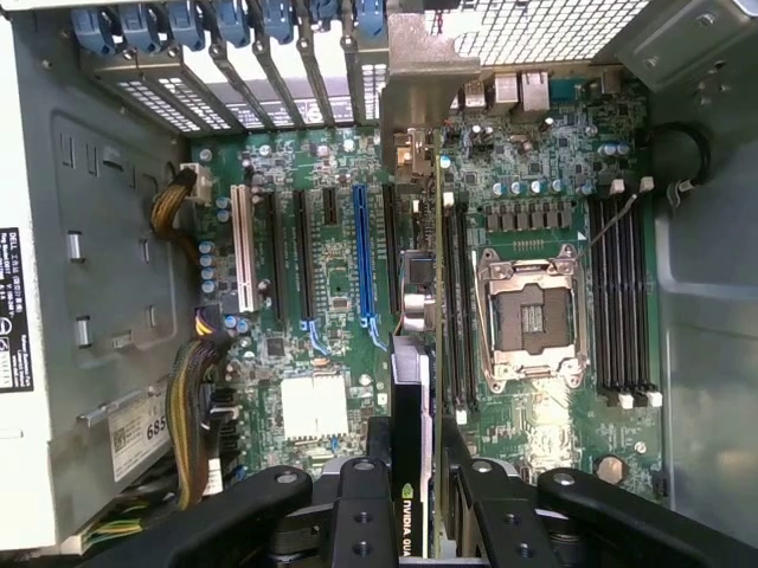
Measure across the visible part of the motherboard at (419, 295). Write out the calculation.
Real span ~ 31.9 cm
Edge pixels: (201, 303), (655, 287)
Apparent span = sqrt((655 - 201)**2 + (303 - 287)**2) = 454 px
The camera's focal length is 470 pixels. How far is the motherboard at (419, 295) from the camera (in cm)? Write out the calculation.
Depth = focal length * real span / apparent span = 470 * 31.9 / 454 = 33.0 cm
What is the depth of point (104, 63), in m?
0.214
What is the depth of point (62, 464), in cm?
19.4
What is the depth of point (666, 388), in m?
0.326
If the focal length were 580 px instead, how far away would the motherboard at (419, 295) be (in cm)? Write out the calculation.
Depth = focal length * real span / apparent span = 580 * 31.9 / 454 = 40.8 cm
